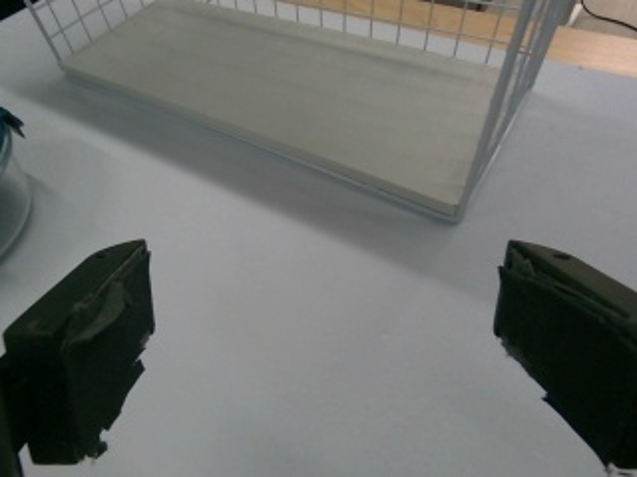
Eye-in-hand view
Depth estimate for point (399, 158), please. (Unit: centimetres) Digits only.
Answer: 29.6
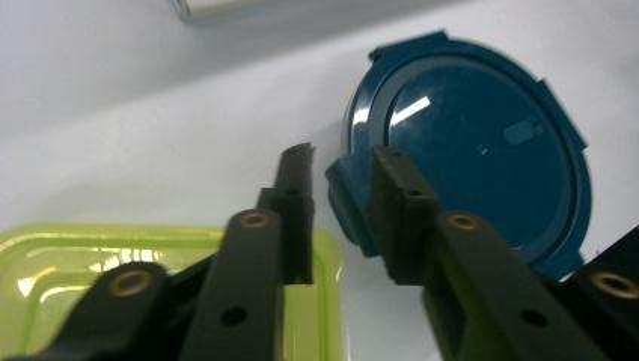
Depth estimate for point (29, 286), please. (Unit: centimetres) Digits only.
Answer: 16.6
